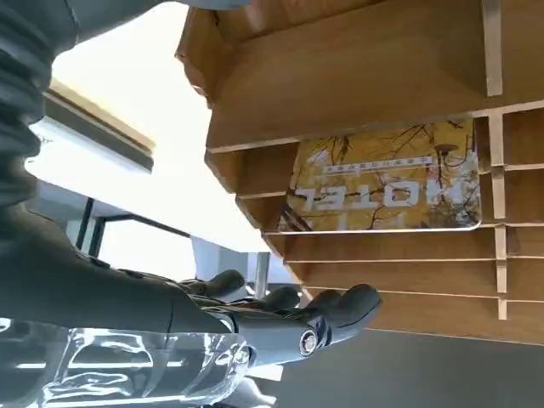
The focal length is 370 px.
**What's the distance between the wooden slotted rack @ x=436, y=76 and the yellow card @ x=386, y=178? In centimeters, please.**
3.4 cm

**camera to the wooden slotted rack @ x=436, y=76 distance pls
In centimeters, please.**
10.3 cm

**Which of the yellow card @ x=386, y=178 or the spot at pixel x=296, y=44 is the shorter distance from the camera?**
the yellow card @ x=386, y=178

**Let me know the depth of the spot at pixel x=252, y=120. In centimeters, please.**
13.4 cm

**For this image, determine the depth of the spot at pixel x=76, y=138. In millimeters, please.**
276 mm

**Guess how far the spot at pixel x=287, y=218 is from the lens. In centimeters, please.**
10.6 cm

